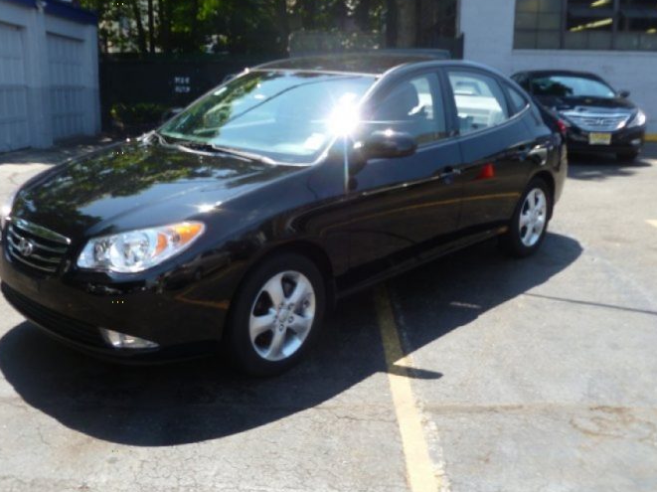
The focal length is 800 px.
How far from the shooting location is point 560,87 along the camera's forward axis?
14.2m

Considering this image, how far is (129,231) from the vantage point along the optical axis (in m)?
3.76

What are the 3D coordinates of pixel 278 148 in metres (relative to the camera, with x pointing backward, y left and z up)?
(-4.70, 0.29, 0.57)

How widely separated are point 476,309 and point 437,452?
6.73ft

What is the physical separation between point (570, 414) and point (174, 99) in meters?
18.8

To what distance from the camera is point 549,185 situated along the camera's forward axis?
6.78 m

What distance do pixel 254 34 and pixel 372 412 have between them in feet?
89.3

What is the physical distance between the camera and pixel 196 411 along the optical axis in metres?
3.83

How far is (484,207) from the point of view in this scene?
585 cm

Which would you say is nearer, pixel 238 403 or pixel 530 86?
pixel 238 403

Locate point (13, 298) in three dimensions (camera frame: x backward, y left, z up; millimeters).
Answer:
(-4244, 1689, -282)

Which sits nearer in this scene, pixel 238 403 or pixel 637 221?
pixel 238 403

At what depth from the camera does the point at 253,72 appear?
5.86 metres

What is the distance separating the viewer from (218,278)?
381cm

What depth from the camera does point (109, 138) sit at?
1863cm

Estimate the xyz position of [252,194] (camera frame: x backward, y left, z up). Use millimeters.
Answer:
(-4073, 386, 264)

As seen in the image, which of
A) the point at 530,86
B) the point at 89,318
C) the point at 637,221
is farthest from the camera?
the point at 530,86

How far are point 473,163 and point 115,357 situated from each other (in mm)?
2972

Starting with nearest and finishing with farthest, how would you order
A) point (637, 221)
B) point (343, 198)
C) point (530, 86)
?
point (343, 198) < point (637, 221) < point (530, 86)

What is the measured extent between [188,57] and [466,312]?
1727 cm

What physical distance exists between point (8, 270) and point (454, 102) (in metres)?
3.15

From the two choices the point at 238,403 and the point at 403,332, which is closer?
the point at 238,403

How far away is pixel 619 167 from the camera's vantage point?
12.8 m
